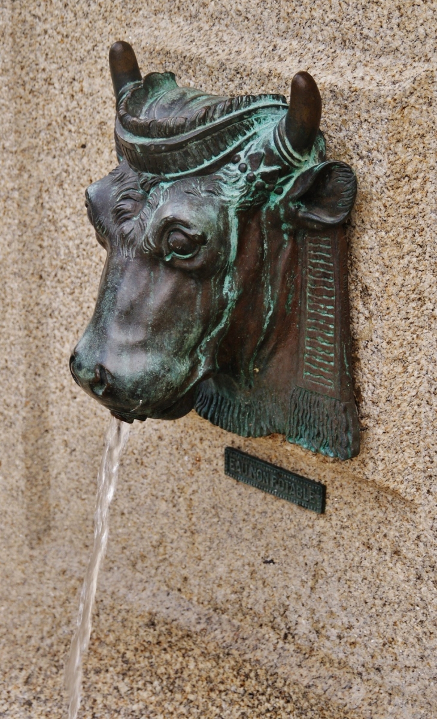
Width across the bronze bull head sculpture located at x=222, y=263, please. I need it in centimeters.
My estimate is 21.5 cm.
